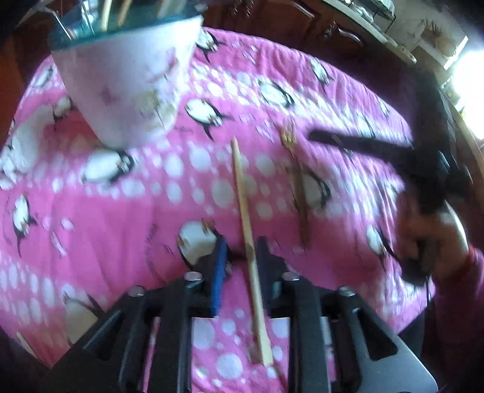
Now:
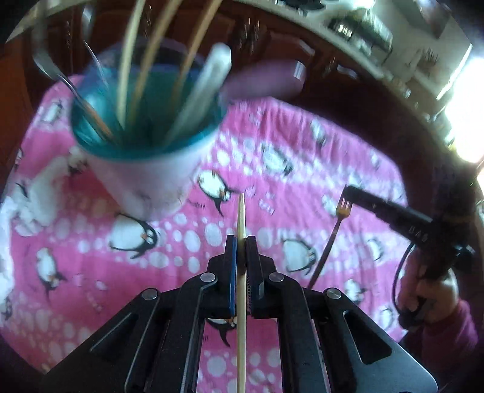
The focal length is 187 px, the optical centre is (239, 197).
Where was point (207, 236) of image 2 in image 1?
[193, 161]
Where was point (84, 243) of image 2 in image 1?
[58, 181]
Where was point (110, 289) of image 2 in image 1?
[77, 229]
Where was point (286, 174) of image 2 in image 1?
[287, 107]
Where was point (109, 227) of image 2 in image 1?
[85, 161]
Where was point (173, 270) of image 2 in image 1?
[149, 200]
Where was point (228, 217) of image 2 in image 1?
[219, 141]
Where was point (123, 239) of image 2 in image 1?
[97, 169]
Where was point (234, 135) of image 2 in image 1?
[227, 70]
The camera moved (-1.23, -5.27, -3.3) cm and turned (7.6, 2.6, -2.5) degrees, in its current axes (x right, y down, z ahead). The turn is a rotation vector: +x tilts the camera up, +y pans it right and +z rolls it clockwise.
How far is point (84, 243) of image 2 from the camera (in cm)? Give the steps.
In image 1: (58, 181)
Lens distortion: too large to triangulate
Depth ~ 13.3 cm
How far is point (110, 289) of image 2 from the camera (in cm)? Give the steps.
In image 1: (77, 229)
Lens distortion: too large to triangulate
Depth ~ 12.4 cm
